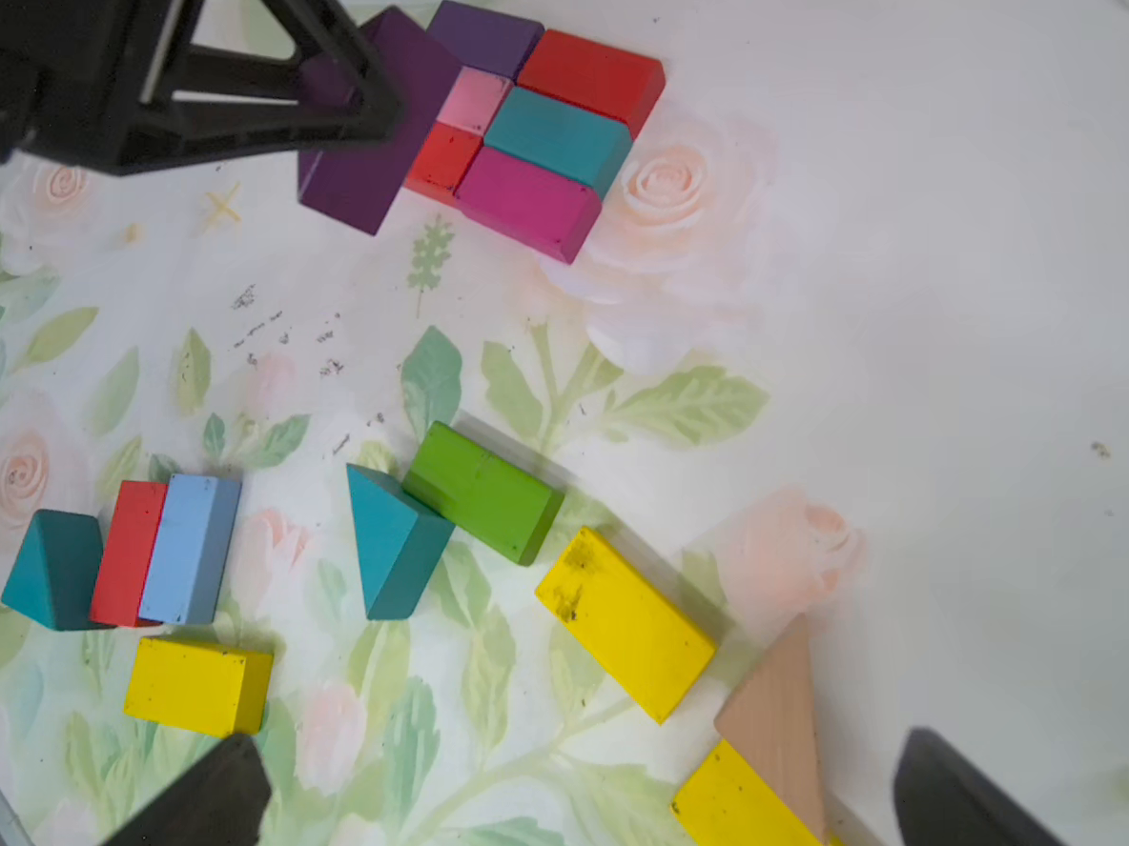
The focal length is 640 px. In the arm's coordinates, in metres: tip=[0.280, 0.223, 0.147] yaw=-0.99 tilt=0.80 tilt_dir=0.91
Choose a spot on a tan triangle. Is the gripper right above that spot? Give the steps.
Tan triangle: pixel (768, 715)
Spot straight below the gripper: (697, 669)
Gap right in the image ≈ 0.021 m
Gap up in the image ≈ -0.009 m
Image right, in the arm's axes = (cos(yaw), sin(yaw)) = (cos(-0.99), sin(-0.99)) = (0.549, -0.836)
Image up, in the arm's axes = (-sin(yaw), cos(yaw)) = (0.836, 0.549)
Move = gap right × image right + gap up × image up = 0.021 × (0.549, -0.836) + (-0.009) × (0.836, 0.549) = (0.004, -0.022) m
New position = tip + move = (0.280, 0.223) + (0.004, -0.022) = (0.284, 0.201) m
Distance to move = √(0.004² + (-0.022)²) = 0.022 m
Lined up (within 0.02 m)? 0.022 ≥ 0.02, so no
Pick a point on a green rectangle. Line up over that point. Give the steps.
Green rectangle: pixel (482, 493)
Spot straight below the gripper: (697, 669)
Gap right in the image ≈ -0.079 m
Gap up in the image ≈ 0.056 m
Image right, in the arm's axes = (cos(yaw), sin(yaw)) = (cos(-0.99), sin(-0.99)) = (0.549, -0.836)
Image up, in the arm's axes = (-sin(yaw), cos(yaw)) = (0.836, 0.549)
Move = gap right × image right + gap up × image up = -0.079 × (0.549, -0.836) + 0.056 × (0.836, 0.549) = (0.003, 0.097) m
New position = tip + move = (0.280, 0.223) + (0.003, 0.097) = (0.283, 0.320) m
Distance to move = √(0.003² + 0.097²) = 0.097 m
Lined up to begin with (within 0.02 m)? 0.097 ≥ 0.02, so no
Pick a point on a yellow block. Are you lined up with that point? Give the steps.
Yellow block: pixel (195, 687)
Spot straight below the gripper: (697, 669)
Gap right in the image ≈ -0.205 m
Gap up in the image ≈ -0.015 m
Image right, in the arm's axes = (cos(yaw), sin(yaw)) = (cos(-0.99), sin(-0.99)) = (0.549, -0.836)
Image up, in the arm's axes = (-sin(yaw), cos(yaw)) = (0.836, 0.549)
Move = gap right × image right + gap up × image up = -0.205 × (0.549, -0.836) + (-0.015) × (0.836, 0.549) = (-0.125, 0.163) m
New position = tip + move = (0.280, 0.223) + (-0.125, 0.163) = (0.155, 0.386) m
Distance to move = √((-0.125)² + 0.163²) = 0.205 m
Lined up (within 0.02 m)? 0.205 ≥ 0.02, so no
